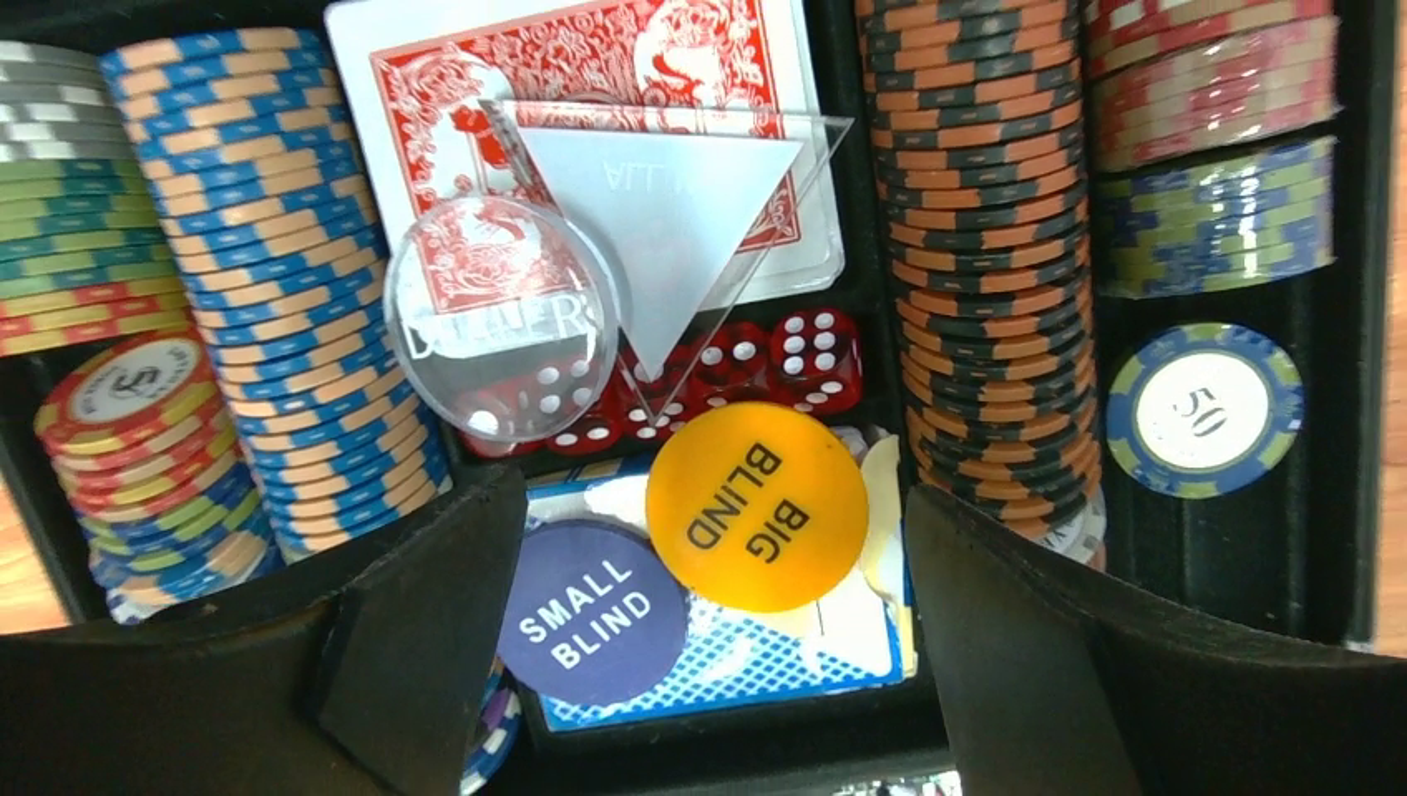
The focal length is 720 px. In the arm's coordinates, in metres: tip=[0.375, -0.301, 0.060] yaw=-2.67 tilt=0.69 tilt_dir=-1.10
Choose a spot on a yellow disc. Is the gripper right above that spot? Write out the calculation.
Yellow disc: pixel (754, 488)
Spot straight below the gripper: (713, 486)
Offset right in the picture ≈ 0.009 m
Offset up in the picture ≈ 0.000 m
Picture right, in the arm's axes = (cos(yaw), sin(yaw)) = (cos(-2.67), sin(-2.67)) = (-0.891, -0.454)
Picture up, in the arm's axes = (-sin(yaw), cos(yaw)) = (0.454, -0.891)
Move = offset right × picture right + offset up × picture up = 0.009 × (-0.891, -0.454) + 0.000 × (0.454, -0.891) = (-0.008, -0.004) m
New position = tip + move = (0.375, -0.301) + (-0.008, -0.004) = (0.367, -0.305) m
Length of the move = √((-0.008)² + (-0.004)²) = 0.009 m
Lined up (within 0.02 m)? 0.009 < 0.02, so yes
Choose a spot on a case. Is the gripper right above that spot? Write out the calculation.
Case: pixel (1263, 554)
Spot straight below the gripper: (713, 486)
Offset right in the picture ≈ 0.133 m
Offset up in the picture ≈ -0.019 m
Picture right, in the arm's axes = (cos(yaw), sin(yaw)) = (cos(-2.67), sin(-2.67)) = (-0.891, -0.454)
Picture up, in the arm's axes = (-sin(yaw), cos(yaw)) = (0.454, -0.891)
Move = offset right × picture right + offset up × picture up = 0.133 × (-0.891, -0.454) + (-0.019) × (0.454, -0.891) = (-0.127, -0.043) m
New position = tip + move = (0.375, -0.301) + (-0.127, -0.043) = (0.248, -0.344) m
Length of the move = √((-0.127)² + (-0.043)²) = 0.134 m
Lined up (within 0.02 m)? 0.134 ≥ 0.02, so no
